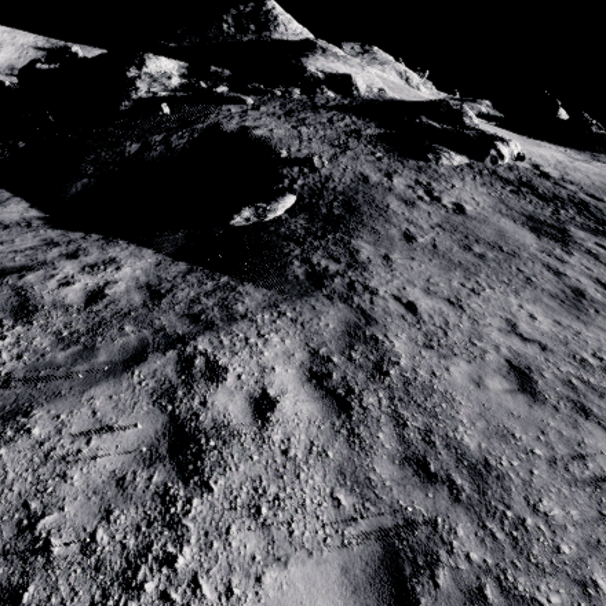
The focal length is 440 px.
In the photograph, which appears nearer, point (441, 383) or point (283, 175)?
point (441, 383)

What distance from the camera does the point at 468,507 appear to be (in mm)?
4875

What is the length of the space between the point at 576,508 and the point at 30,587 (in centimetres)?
530

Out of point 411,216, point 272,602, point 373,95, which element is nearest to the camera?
point 272,602

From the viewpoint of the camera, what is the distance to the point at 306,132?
21.9m

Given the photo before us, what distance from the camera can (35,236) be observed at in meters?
10.9

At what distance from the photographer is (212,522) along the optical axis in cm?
428

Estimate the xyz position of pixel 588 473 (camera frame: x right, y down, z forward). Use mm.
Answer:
(3398, 2001, 5441)

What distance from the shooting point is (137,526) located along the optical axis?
4.09 m

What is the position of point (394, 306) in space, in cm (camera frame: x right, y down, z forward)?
(176, 4, 854)

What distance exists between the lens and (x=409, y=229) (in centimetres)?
1278

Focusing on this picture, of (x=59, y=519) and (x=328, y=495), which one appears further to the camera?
(x=328, y=495)

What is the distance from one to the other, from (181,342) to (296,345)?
177cm

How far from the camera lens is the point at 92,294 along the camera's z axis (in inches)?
312

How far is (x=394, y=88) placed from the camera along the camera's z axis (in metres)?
41.2

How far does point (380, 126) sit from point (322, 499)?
24.3 meters

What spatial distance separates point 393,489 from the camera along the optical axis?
4965 millimetres

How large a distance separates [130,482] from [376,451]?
2760 mm

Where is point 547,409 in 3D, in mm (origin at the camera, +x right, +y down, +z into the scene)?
(3431, 1473, 6357)

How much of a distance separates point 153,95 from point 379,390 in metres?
27.1

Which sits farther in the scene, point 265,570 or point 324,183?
point 324,183

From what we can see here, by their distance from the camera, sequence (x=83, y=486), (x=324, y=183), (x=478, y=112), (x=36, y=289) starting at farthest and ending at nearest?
(x=478, y=112) → (x=324, y=183) → (x=36, y=289) → (x=83, y=486)

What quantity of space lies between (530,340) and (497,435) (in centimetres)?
298
